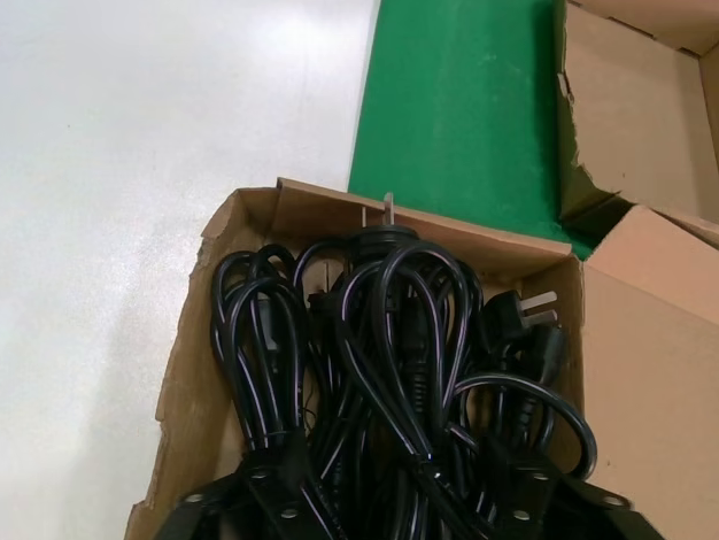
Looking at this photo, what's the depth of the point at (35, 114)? approximately 0.263 m
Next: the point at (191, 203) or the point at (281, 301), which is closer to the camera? the point at (281, 301)
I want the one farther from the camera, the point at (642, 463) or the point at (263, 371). the point at (642, 463)
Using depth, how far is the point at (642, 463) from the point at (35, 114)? approximately 0.410 m
